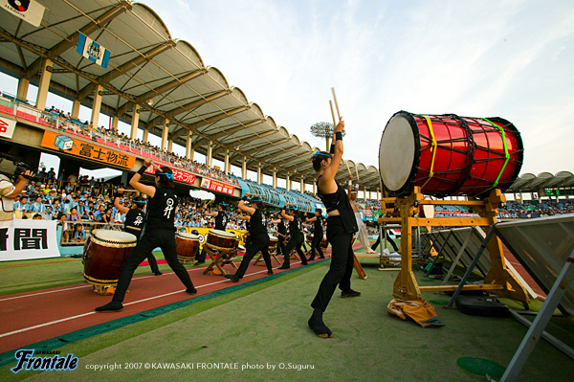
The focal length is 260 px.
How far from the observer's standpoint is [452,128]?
12.0 feet

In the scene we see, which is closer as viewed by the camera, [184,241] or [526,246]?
[526,246]

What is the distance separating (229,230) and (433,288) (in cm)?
1009

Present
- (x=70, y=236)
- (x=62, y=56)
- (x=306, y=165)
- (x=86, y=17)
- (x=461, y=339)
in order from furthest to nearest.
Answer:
(x=306, y=165)
(x=62, y=56)
(x=86, y=17)
(x=70, y=236)
(x=461, y=339)

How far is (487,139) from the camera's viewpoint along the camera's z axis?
12.0 feet

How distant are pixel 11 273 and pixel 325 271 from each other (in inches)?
278

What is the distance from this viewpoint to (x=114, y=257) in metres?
3.78

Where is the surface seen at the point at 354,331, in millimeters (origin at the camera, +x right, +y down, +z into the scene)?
(680, 1419, 2629)

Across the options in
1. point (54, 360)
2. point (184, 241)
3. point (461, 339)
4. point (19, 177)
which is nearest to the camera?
point (54, 360)

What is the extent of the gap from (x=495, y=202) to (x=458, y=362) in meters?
2.62

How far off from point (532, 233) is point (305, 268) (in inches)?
224

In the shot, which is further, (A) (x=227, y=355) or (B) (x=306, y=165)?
(B) (x=306, y=165)

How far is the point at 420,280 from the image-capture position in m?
5.60

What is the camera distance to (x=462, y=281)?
3.24m

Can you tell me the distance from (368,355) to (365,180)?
175ft

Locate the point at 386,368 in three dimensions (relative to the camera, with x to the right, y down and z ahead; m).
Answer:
(0.73, 1.30, 1.92)

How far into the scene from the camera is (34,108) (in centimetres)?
1270

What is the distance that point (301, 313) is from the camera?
321cm

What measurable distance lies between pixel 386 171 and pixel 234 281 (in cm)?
357

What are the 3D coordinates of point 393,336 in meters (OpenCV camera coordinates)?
(1.02, 1.40, 2.50)

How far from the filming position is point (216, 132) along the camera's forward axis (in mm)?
29547

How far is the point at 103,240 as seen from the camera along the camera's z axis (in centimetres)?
374

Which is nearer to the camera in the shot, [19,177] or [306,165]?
[19,177]
